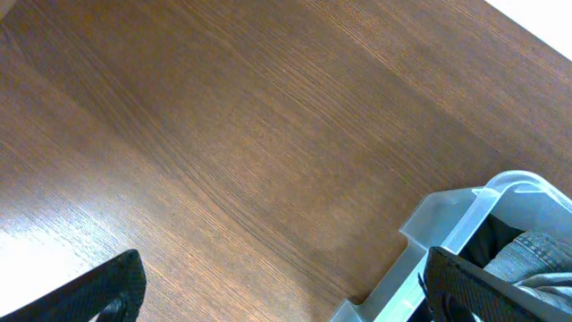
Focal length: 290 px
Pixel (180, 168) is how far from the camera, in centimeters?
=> around 36 centimeters
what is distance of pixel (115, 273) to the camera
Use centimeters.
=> around 8 centimeters
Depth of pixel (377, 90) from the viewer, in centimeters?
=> around 36 centimeters
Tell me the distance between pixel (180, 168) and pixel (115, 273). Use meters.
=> around 0.29 meters
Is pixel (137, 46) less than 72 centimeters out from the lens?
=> yep
